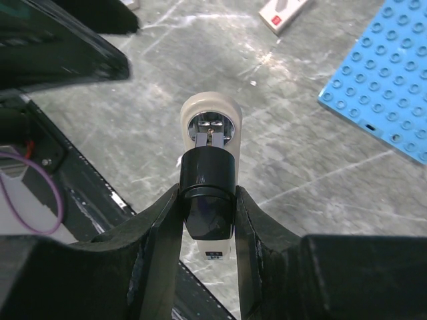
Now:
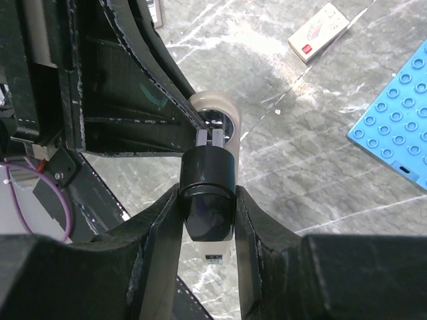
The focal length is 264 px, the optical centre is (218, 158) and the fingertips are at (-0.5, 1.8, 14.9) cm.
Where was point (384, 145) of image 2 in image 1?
[351, 105]
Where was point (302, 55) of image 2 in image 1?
[273, 26]
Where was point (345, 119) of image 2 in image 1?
[316, 85]
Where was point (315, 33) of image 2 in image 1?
[284, 4]
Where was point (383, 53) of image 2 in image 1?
[347, 20]
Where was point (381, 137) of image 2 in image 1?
[347, 98]
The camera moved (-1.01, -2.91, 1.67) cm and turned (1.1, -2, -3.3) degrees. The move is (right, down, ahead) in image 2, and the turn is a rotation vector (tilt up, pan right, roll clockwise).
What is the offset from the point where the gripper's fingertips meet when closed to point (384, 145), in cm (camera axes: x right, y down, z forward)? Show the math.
In image 1: (351, 105)
Lens distortion: small
Without the rotation = (351, 105) rotated by (-1.1, 2, 3.3) degrees = (365, 117)
Disparity in y = 117 − 145 = -28 px
Pixels from centre = 117 − 158 = -41 px
Depth = (focal length × move down − pixels from centre × move ahead) / disparity = (264 × (-2.91) − (-41) × 1.67) / (-28) = (-768.24 − (-68.47)) / (-28) = -699.77 / (-28) = 25.0 cm
Right of the camera ≈ 16.0 cm
Down from the camera ≈ -1.3 cm
Offset = (right, down, depth) − fingertips = (16.0, -1.3, 25.0) − (-0.5, 1.8, 14.9) = (16.5, -3.1, 10.1) cm
Is that point where the fingertips would close? no
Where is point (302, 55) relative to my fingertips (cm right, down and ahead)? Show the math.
In image 1: (273, 26)
Lens distortion: small
Without the rotation = (273, 26) rotated by (-1.1, 2, 3.3) degrees = (290, 35)
Disparity in y = 35 − 55 = -20 px
Pixels from centre = 35 − 158 = -123 px
Depth = (focal length × move down − pixels from centre × move ahead) / disparity = (264 × (-2.91) − (-123) × 1.67) / (-20) = (-768.24 − (-205.41)) / (-20) = -562.83 / (-20) = 28.1 cm
Right of the camera ≈ 9.1 cm
Down from the camera ≈ -11.1 cm
Offset = (right, down, depth) − fingertips = (9.1, -11.1, 28.1) − (-0.5, 1.8, 14.9) = (9.6, -12.9, 13.2) cm
Is that point where the fingertips would close? no
